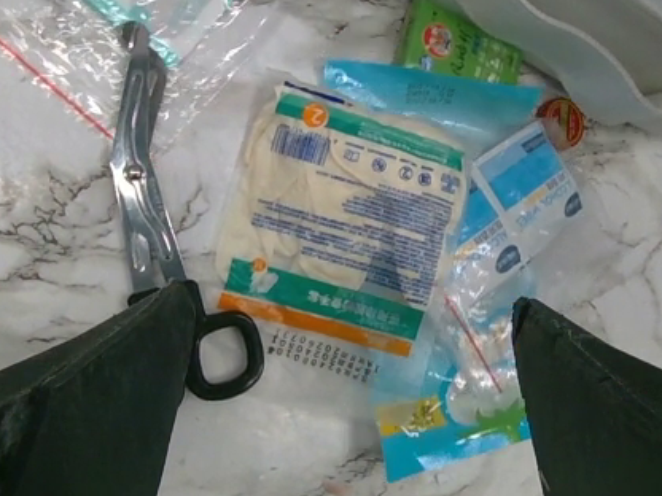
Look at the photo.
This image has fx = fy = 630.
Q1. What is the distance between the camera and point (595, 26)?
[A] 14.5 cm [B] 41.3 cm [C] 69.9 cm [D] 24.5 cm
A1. [D]

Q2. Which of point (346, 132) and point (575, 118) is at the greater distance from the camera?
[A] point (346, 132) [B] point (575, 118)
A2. [B]

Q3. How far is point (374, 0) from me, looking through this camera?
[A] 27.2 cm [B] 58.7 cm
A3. [A]

